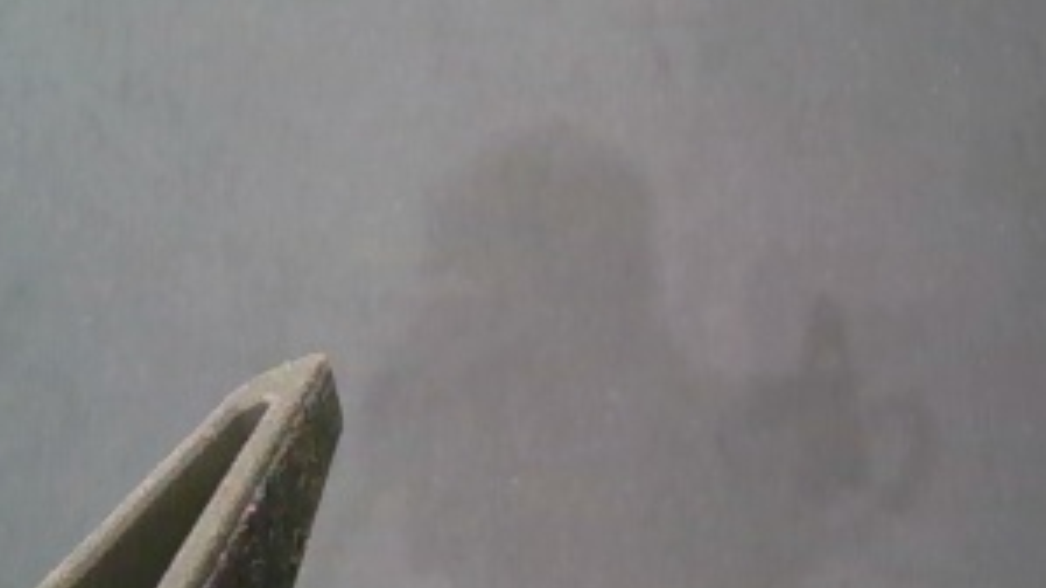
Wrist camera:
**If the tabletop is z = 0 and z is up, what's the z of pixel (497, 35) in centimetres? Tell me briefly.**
It's 0.0 centimetres up.

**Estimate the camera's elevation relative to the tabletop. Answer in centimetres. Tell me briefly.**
The camera is at 30.5 centimetres.

